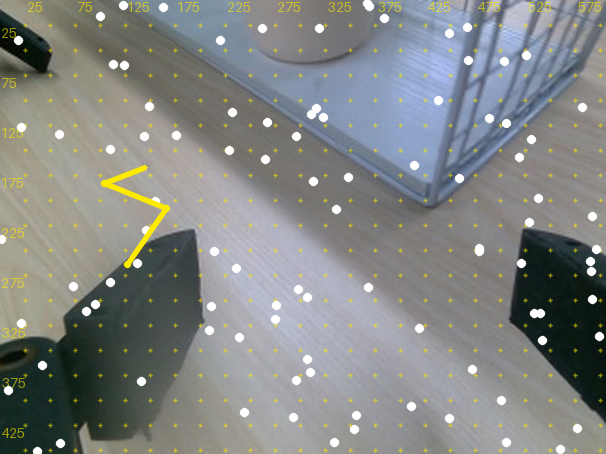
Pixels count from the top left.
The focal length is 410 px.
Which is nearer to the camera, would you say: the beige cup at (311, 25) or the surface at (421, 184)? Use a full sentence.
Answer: Between the beige cup at (311, 25) and the surface at (421, 184), the one that comes first in depth is the surface at (421, 184).
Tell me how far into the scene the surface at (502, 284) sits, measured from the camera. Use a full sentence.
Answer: In this image, the depth of the surface at (502, 284) is roughly 17.2cm.
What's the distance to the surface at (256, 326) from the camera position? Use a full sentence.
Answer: In this image, the depth of the surface at (256, 326) is roughly 17.1cm.
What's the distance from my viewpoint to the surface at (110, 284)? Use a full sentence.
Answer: The z-distance from the camera to the surface at (110, 284) is 7.5cm.
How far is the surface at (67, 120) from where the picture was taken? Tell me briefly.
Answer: The surface at (67, 120) lies at roughly 27.1cm from the camera.
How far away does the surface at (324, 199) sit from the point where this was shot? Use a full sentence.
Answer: Looking through the camera, the surface at (324, 199) is about 21.0cm away.
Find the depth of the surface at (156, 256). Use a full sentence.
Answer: From the viewpoint of this photo, the surface at (156, 256) is 8.6cm away.
